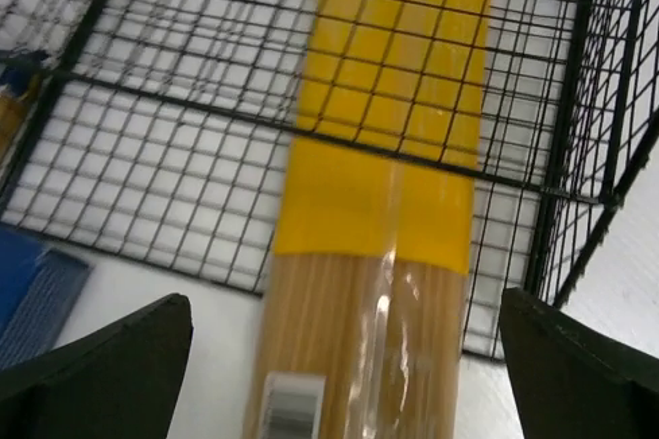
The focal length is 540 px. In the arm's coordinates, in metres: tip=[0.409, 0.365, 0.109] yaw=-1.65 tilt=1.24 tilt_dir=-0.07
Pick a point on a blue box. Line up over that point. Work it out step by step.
Blue box: at (3, 290)
Spot straight below the gripper: (354, 332)
Gap right in the picture ≈ -0.135 m
Gap up in the picture ≈ 0.018 m
Picture right, in the arm's axes = (cos(yaw), sin(yaw)) = (cos(-1.65), sin(-1.65)) = (-0.079, -0.997)
Picture up, in the arm's axes = (-sin(yaw), cos(yaw)) = (0.997, -0.079)
Move = gap right · picture right + gap up · picture up = -0.135 · (-0.079, -0.997) + 0.018 · (0.997, -0.079) = (0.029, 0.133) m
Goal = tip + move = (0.409, 0.365) + (0.029, 0.133) = (0.438, 0.498) m
Length of the move = √(0.029² + 0.133²) = 0.136 m
Lined up before the move (within 0.02 m)? 0.136 ≥ 0.02, so no
